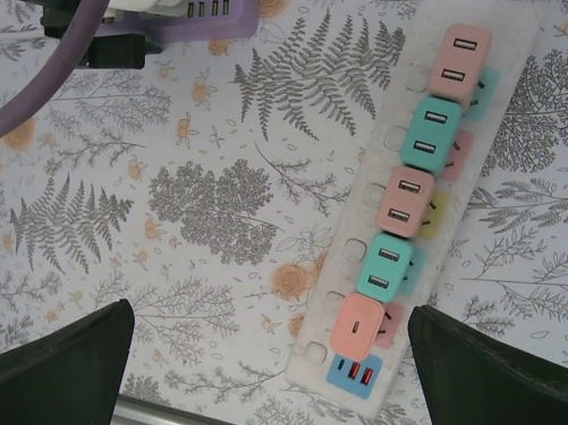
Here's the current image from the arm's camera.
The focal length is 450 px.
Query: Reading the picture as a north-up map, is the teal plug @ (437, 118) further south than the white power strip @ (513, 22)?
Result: yes
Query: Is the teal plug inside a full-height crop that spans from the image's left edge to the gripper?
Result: no
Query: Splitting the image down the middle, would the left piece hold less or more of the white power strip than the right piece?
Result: less
